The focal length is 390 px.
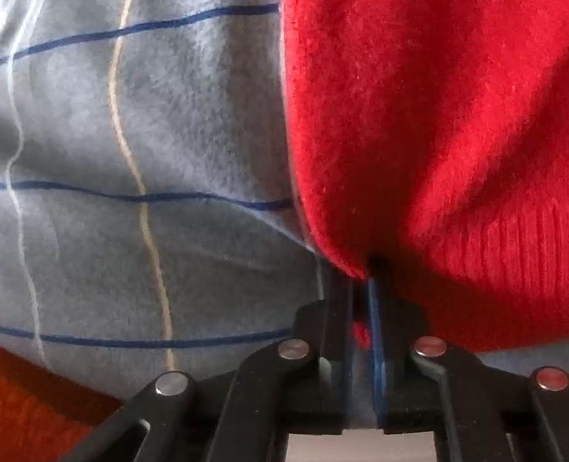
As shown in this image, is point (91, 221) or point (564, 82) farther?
point (91, 221)

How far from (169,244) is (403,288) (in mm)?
56

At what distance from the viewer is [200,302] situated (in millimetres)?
92

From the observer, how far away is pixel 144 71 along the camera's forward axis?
0.09m

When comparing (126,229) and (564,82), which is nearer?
(564,82)

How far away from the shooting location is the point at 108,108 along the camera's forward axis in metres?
0.09

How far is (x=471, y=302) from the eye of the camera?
84mm

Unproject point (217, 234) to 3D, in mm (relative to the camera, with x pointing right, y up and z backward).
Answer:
(-15, -1, -90)

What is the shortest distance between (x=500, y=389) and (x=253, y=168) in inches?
2.68

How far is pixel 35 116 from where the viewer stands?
0.09 meters

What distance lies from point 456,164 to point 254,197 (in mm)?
45

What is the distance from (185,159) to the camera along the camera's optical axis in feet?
0.28

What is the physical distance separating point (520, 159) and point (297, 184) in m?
0.05

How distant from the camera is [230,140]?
0.08 metres

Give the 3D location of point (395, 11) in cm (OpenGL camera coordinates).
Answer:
(2.2, 4.6, -7.0)

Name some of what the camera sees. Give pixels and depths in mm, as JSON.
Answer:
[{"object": "red sweater", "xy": [550, 55], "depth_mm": 65}]

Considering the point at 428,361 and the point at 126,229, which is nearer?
the point at 428,361

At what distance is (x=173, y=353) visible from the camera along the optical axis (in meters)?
0.09
